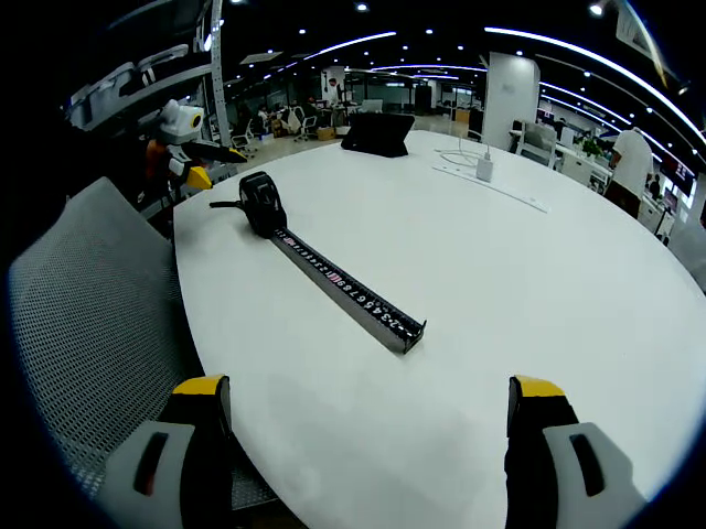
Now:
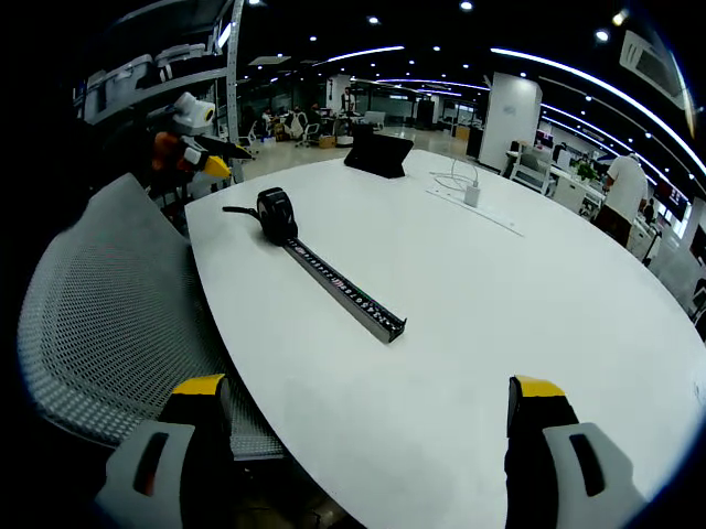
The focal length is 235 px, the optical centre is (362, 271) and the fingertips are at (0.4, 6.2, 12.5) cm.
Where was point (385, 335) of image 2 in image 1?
[398, 345]
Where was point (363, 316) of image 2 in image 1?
[368, 320]
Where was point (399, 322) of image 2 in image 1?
[417, 326]
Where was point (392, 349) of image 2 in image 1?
[406, 360]
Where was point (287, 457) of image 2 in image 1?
[275, 501]
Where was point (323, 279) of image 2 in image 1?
[316, 274]
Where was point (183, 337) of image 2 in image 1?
[161, 356]
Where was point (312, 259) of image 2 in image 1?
[303, 250]
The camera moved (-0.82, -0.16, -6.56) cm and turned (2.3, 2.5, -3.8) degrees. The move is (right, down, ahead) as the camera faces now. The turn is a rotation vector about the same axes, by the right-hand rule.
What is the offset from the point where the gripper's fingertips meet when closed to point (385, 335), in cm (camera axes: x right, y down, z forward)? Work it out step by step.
Same point in image 1: (398, 345)
Lens distortion: small
Without the rotation = (398, 345) rotated by (-2.3, -2.5, 3.8) degrees = (383, 357)
Disparity in y = 357 - 335 = 22 px
Pixels from centre = 357 - 271 = 86 px
Depth = (focal length · move down - pixels from centre · move ahead) / disparity = (235 · (-0.16) - 86 · (-6.56)) / 22 = (-37.6 - (-564.16)) / 22 = 526.56 / 22 = 23.9 cm
Right of the camera ≈ 2.5 cm
Down from the camera ≈ 6.8 cm
Offset = (right, down, depth) - fingertips = (2.5, 6.8, 23.9) - (0.4, 6.2, 12.5) = (2.1, 0.6, 11.4) cm
If I closed now, would that point be between the fingertips? no
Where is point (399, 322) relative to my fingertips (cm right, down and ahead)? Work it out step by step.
Same point in image 1: (417, 326)
Lens distortion: small
Without the rotation = (417, 326) rotated by (-2.3, -2.5, 3.8) degrees = (403, 339)
Disparity in y = 339 - 322 = 17 px
Pixels from centre = 339 - 271 = 68 px
Depth = (focal length · move down - pixels from centre · move ahead) / disparity = (235 · (-0.16) - 68 · (-6.56)) / 17 = (-37.6 - (-446.08)) / 17 = 408.48 / 17 = 24.0 cm
Right of the camera ≈ 4.0 cm
Down from the camera ≈ 5.4 cm
Offset = (right, down, depth) - fingertips = (4.0, 5.4, 24.0) - (0.4, 6.2, 12.5) = (3.6, -0.8, 11.5) cm
If I closed now, would that point be between the fingertips? no
